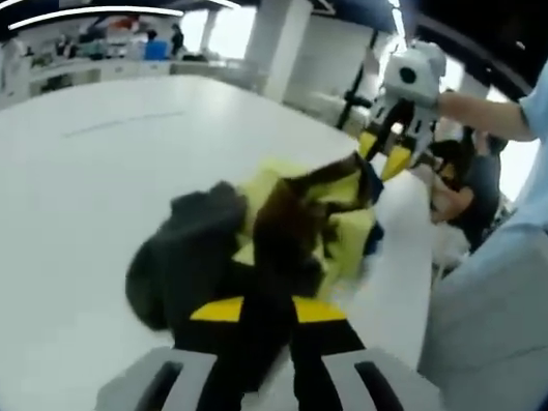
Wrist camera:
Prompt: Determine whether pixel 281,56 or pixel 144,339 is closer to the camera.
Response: pixel 144,339

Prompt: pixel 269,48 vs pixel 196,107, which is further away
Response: pixel 269,48

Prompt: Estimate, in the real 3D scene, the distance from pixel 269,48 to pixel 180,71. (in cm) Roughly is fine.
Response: 234 centimeters

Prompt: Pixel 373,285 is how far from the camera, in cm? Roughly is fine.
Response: 21 centimeters

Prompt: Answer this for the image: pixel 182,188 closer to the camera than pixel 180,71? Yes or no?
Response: yes

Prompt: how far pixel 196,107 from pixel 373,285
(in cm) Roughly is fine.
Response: 55 centimeters

